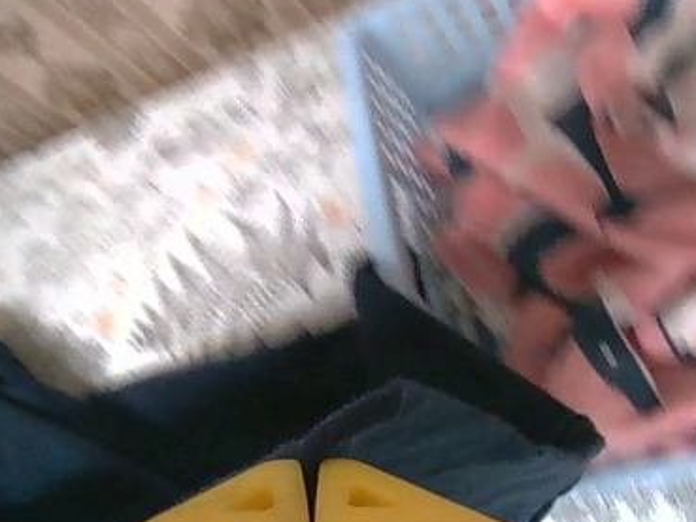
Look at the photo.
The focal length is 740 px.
Q1. Guess how far the pink patterned garment at (672, 210) is from the lens.
A1. Around 28.3 cm

Q2. When you look at this photo, can you tell me which of the two, the surface at (357, 6) or the surface at (498, 276), is positioned farther away from the camera that took it?
A2. The surface at (357, 6)

Q3. How far into the scene is the light blue basket at (385, 166), counting from the camera?
A3. Around 35.4 cm

Q4. For this image, determine the depth of the surface at (255, 129).
A4. Around 50.5 cm

Q5. Which has the lower depth value, the surface at (93, 277) or the surface at (559, 513)?
A5. The surface at (559, 513)

